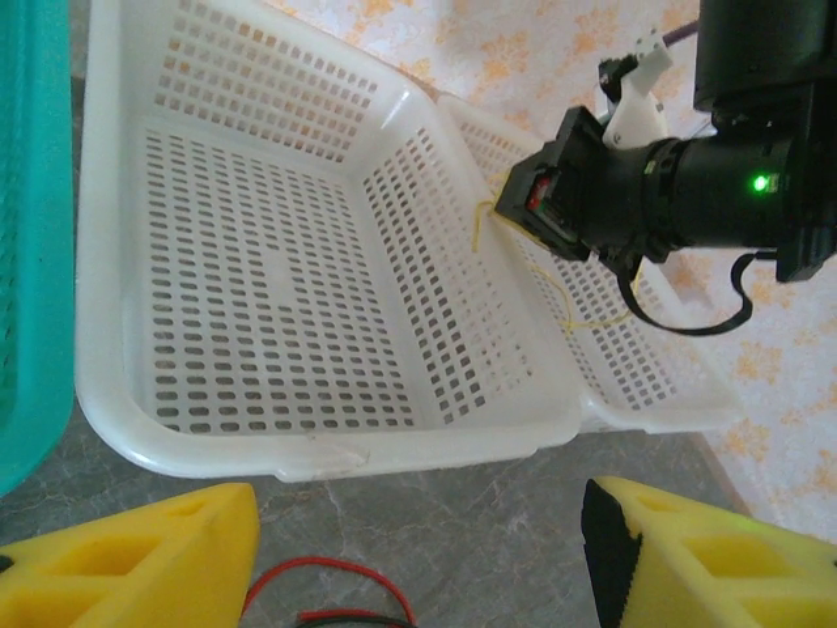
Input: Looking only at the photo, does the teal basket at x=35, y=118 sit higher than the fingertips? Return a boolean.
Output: true
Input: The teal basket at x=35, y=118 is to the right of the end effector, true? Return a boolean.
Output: false
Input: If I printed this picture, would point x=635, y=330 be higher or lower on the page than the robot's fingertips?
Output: higher
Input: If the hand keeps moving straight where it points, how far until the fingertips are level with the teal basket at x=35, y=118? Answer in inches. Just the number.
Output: 5.8
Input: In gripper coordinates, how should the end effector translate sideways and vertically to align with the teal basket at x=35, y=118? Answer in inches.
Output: left: 6.1, up: 2.1
